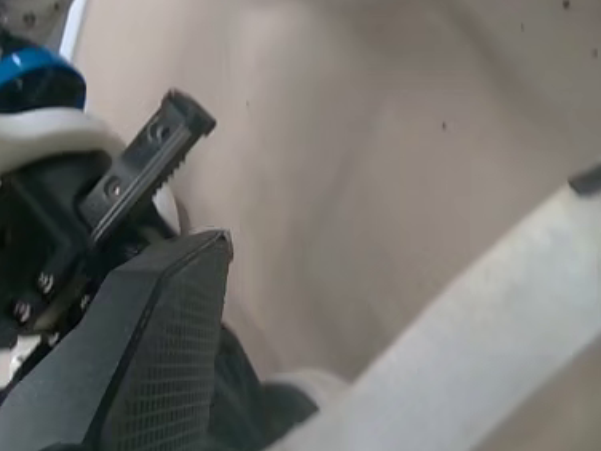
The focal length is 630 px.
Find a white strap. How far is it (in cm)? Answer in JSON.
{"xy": [539, 298], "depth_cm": 11.5}
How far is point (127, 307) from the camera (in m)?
0.07
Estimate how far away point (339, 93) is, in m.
0.20
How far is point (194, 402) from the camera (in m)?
0.08
